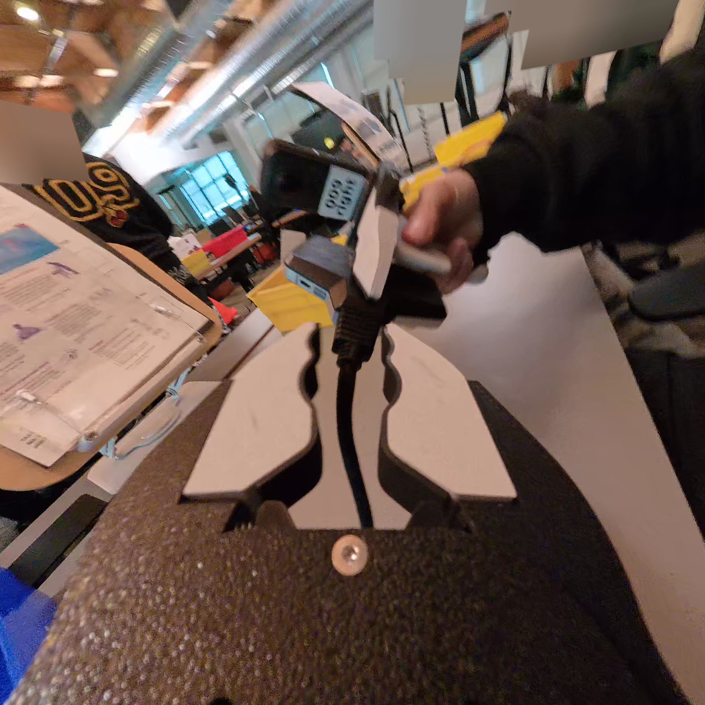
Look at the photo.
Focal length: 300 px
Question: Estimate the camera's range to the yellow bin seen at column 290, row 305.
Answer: 56.3 cm

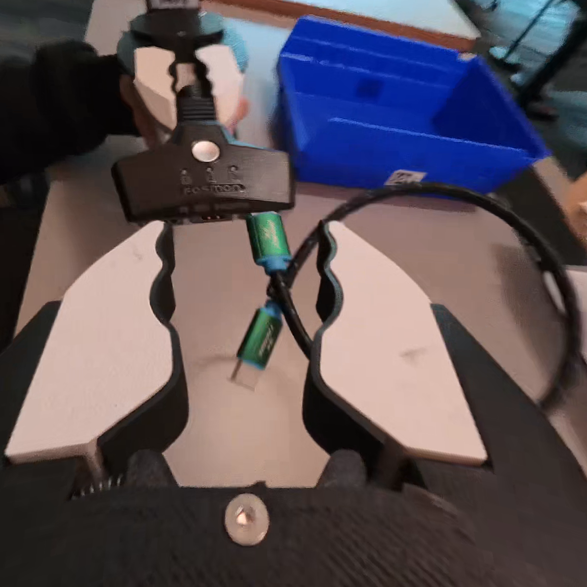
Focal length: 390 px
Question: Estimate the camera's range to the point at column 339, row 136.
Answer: 40.4 cm

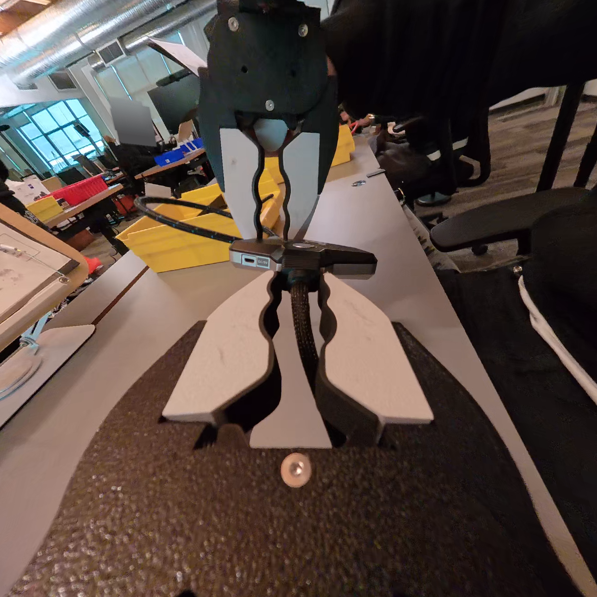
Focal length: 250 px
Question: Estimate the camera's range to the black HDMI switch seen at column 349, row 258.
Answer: 16.0 cm

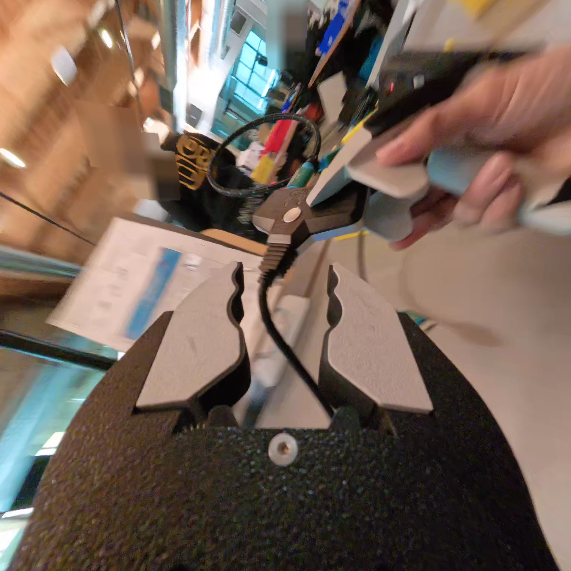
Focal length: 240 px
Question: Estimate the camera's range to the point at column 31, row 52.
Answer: 240.9 cm

